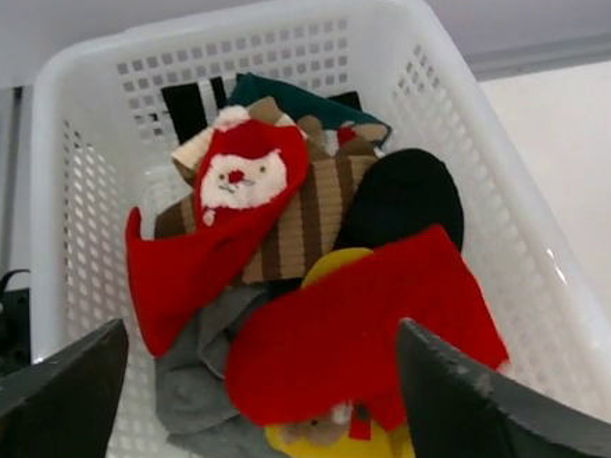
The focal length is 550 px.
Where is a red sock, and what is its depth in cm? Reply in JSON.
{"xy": [315, 350], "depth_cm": 29.8}
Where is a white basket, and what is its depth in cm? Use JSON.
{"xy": [377, 43], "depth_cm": 38.6}
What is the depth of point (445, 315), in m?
0.288
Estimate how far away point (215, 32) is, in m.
0.364
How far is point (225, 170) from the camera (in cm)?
34.2
